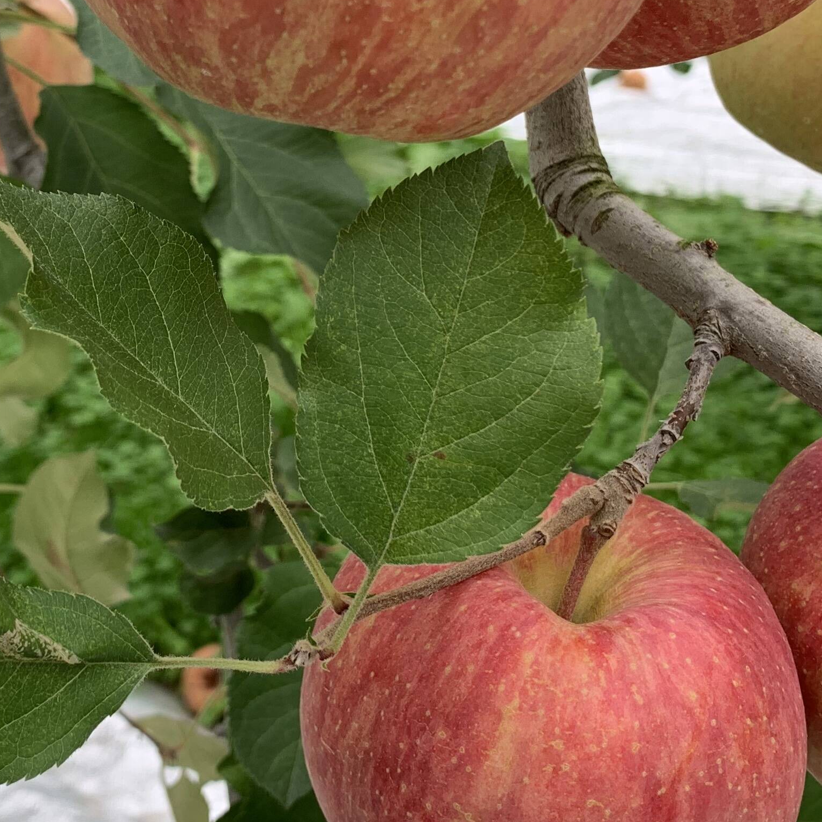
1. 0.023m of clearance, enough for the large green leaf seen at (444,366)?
no
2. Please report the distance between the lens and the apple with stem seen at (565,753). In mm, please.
295mm
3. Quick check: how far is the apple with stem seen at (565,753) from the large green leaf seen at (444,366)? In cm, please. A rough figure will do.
7cm
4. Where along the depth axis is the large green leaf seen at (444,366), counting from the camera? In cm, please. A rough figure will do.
30cm
